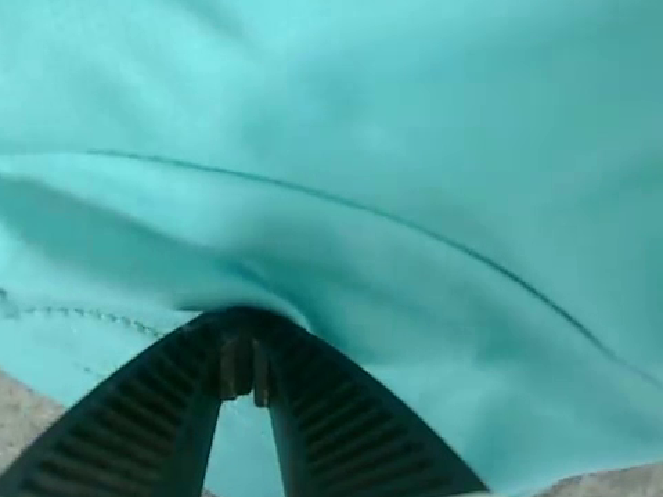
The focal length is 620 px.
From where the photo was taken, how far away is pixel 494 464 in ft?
0.430

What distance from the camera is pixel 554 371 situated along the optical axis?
0.122 metres

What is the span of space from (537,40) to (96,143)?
0.249ft

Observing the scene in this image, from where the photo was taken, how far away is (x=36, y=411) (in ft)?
0.446

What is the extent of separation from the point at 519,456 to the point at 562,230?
0.049 m

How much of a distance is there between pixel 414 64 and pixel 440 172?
0.019m

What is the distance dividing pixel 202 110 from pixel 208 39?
0.46 inches

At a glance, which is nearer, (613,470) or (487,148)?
(487,148)

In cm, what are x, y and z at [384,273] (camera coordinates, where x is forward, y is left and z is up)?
(11.6, -1.0, -0.5)

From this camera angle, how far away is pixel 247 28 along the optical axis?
0.098m

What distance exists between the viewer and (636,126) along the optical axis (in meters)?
0.102

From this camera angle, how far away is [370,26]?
3.84 inches

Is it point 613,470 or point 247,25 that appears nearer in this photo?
point 247,25

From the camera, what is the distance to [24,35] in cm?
9.9

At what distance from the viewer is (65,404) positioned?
5.09 inches

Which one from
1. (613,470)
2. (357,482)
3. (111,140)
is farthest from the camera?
(613,470)

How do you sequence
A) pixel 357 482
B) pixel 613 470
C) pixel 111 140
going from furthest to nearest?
1. pixel 613 470
2. pixel 111 140
3. pixel 357 482

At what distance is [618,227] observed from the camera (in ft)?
0.359

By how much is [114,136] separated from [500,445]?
0.313 feet

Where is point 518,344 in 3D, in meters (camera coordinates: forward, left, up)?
(0.120, -0.035, -0.018)

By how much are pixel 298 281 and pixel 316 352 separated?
1.4 cm

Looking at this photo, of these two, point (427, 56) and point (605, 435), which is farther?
point (605, 435)

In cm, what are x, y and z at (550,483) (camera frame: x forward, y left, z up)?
(13.4, -4.5, -4.8)
